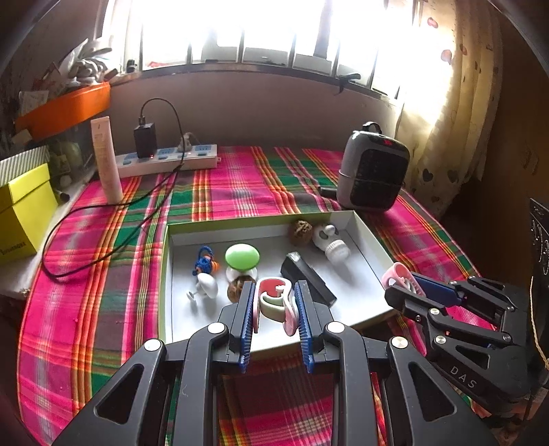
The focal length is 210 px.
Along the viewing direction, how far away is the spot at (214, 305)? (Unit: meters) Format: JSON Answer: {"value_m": 0.19}
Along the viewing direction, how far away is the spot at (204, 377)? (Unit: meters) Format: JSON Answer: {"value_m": 0.05}
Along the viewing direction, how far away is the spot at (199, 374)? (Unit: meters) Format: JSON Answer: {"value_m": 0.05}
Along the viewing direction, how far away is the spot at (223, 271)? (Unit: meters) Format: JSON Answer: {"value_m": 0.22}
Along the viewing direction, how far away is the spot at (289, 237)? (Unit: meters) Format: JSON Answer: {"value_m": 0.25}
